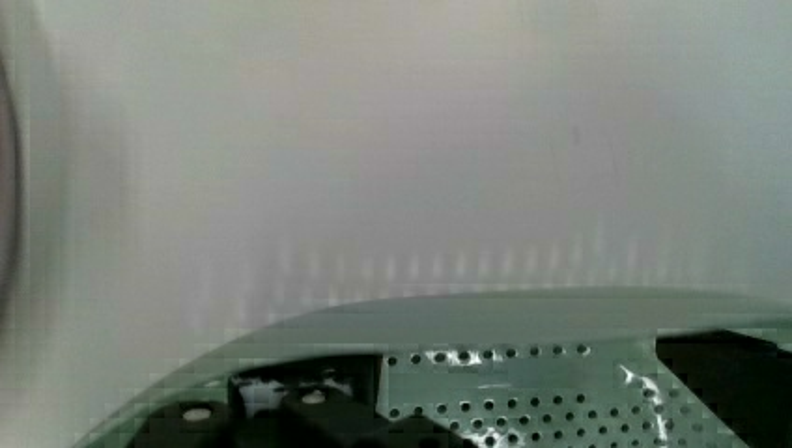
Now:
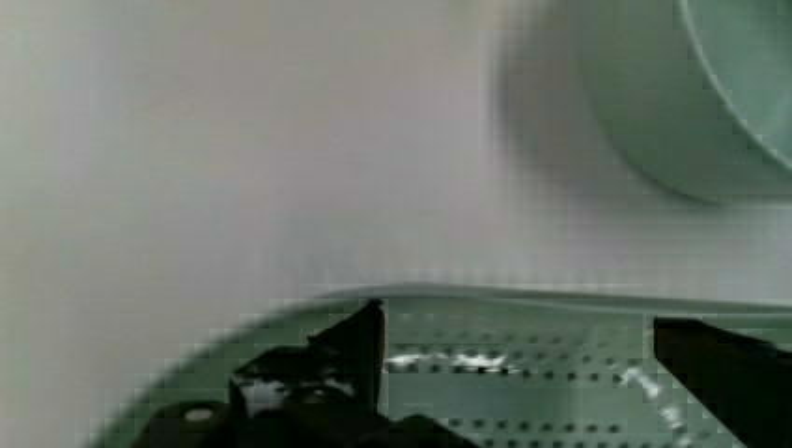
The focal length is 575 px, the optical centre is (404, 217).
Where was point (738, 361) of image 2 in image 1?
on the gripper
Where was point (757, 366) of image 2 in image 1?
on the gripper
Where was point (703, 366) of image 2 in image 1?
on the gripper
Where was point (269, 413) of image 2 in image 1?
on the gripper
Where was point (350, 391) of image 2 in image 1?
on the gripper
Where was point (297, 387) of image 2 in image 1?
on the gripper
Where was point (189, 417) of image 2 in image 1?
on the gripper
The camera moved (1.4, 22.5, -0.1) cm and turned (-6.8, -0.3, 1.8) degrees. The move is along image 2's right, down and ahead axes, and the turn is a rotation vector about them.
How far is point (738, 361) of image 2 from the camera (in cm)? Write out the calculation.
Match in image 1: it moves with the camera, so can't triangulate
Depth by eye ~ 13.2 cm
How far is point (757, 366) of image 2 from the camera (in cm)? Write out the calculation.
Match in image 1: it moves with the camera, so can't triangulate
Depth by eye ~ 12.4 cm
